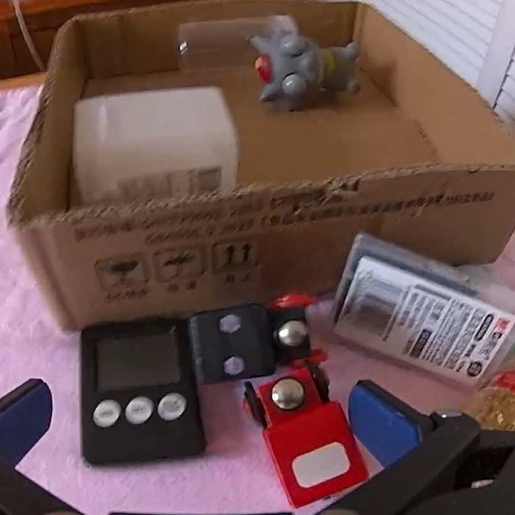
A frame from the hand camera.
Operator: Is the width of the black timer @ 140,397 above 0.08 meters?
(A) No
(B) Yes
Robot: A
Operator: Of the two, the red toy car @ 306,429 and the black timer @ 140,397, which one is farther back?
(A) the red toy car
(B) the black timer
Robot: B
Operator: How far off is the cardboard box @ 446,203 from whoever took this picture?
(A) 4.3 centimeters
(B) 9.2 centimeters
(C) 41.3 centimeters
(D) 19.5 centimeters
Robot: D
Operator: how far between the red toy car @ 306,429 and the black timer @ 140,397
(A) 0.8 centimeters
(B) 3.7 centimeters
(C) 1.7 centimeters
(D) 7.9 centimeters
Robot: D
